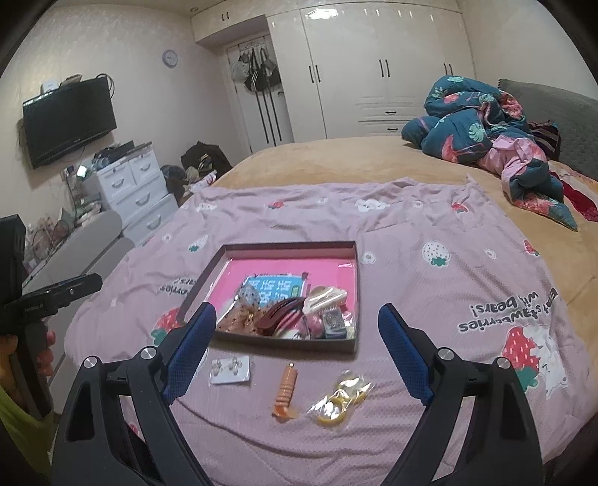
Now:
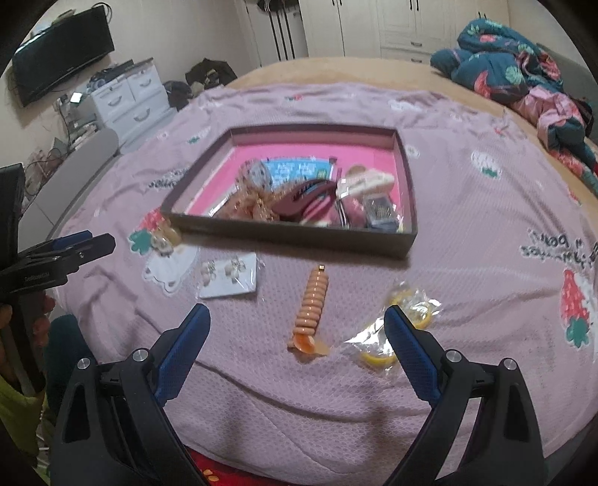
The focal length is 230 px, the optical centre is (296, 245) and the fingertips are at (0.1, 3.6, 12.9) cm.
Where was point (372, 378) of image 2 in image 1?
[325, 431]
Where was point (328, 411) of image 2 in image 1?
[299, 450]
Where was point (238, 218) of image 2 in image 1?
[234, 329]
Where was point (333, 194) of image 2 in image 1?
[301, 310]
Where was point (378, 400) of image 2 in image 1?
[330, 444]
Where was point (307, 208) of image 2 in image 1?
[281, 320]
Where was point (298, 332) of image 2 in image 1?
[277, 405]
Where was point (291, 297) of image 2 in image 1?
[272, 384]
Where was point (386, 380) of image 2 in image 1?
[335, 432]
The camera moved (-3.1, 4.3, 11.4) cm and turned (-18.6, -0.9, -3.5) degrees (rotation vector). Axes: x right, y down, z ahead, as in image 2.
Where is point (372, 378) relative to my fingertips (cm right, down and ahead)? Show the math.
Same point in image 1: (325, 431)
Lens distortion: too large to triangulate
Depth by eye: about 14.6 cm
Right of the camera: about 5.7 cm
Down from the camera: about 10.1 cm
Offset = (right, down, depth) - fingertips = (5.7, 10.1, 14.6) - (0.1, 3.6, 12.9) = (5.6, 6.5, 1.7) cm
Between the fingers? no
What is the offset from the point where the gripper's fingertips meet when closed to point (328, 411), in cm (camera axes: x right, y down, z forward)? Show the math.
Same point in image 1: (299, 450)
Lens distortion: too large to triangulate
Depth by eye: about 13.7 cm
Right of the camera: about 2.3 cm
Down from the camera: about 12.3 cm
Offset = (right, down, depth) - fingertips = (2.3, 12.3, 13.7) - (0.1, 3.6, 12.9) = (2.2, 8.7, 0.8) cm
Between the fingers? no
